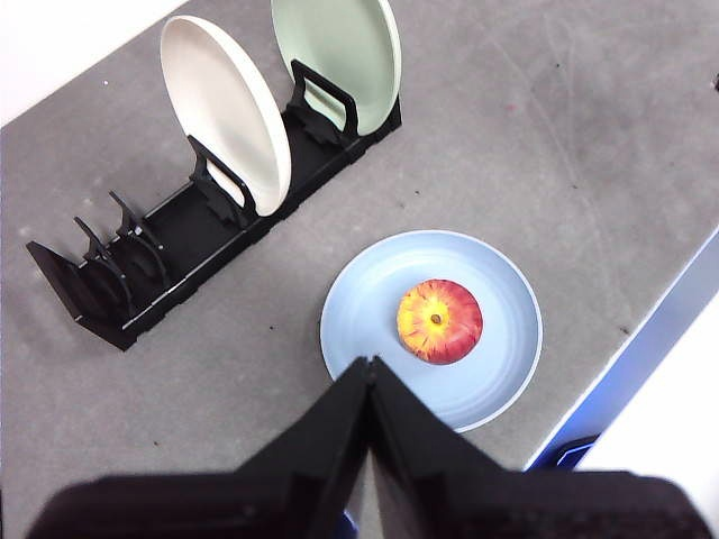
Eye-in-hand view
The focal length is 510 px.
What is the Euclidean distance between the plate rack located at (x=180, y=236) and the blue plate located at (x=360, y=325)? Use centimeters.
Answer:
23.4
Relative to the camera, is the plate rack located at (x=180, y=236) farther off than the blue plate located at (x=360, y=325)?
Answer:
yep
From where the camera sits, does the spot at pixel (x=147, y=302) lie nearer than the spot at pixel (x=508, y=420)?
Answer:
nope
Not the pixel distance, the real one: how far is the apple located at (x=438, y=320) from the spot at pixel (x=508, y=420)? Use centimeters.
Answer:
10.3
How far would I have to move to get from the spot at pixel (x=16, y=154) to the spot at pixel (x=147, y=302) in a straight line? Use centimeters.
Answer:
34.5
